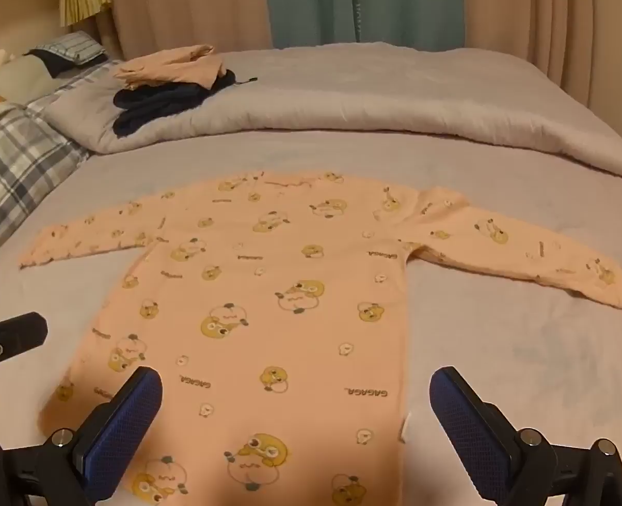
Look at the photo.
- Depth check: which is nearer the camera, the spot at 442,30 or the spot at 231,490?
- The spot at 231,490.
- From the spot at 64,368, how far is the spot at 231,490?
- 24.6 cm.
- Between the spot at 131,35 and the spot at 561,345, which is nearer the lens?
- The spot at 561,345.
- quick check: the spot at 64,368 or the spot at 485,127 closer to cam?
- The spot at 64,368.
- Depth estimate for the spot at 451,161, please.
- 51.4 cm.
- Can you measure the spot at 442,30 to the spot at 485,127?
- 85.9 cm.
